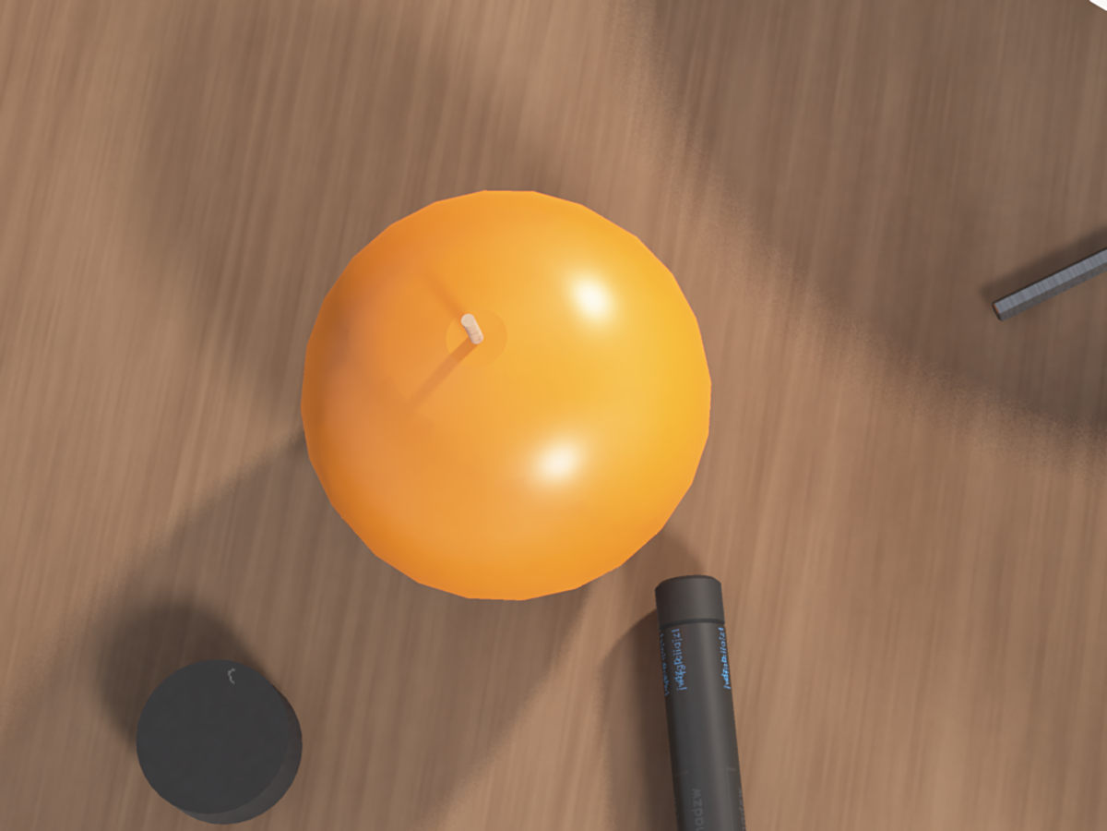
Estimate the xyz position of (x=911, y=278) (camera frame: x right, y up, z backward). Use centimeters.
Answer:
(7.5, 2.9, -64.7)

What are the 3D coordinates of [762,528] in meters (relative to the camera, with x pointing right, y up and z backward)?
(0.043, -0.023, -0.636)

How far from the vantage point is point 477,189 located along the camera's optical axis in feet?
2.183

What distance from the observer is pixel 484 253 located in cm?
58.4

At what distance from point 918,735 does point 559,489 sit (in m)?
0.097

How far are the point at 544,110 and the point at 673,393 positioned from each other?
105 millimetres

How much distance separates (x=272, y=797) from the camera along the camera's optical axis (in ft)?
2.058

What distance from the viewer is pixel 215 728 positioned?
0.625 m

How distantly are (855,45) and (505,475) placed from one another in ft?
0.481

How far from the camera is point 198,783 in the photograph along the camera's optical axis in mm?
622

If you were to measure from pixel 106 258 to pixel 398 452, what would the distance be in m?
0.123

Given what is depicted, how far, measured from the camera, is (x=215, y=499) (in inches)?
25.71

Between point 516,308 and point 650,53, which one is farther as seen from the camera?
point 650,53

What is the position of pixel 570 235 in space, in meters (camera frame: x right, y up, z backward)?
(0.003, 0.034, -0.590)

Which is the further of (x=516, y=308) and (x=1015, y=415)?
(x=1015, y=415)

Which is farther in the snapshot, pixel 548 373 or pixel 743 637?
pixel 743 637

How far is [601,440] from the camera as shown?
0.578 m

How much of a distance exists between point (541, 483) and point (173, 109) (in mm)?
155

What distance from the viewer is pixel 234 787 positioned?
621 mm

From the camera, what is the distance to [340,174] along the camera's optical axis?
0.671 meters

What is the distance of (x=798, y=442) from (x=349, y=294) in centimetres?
10.5
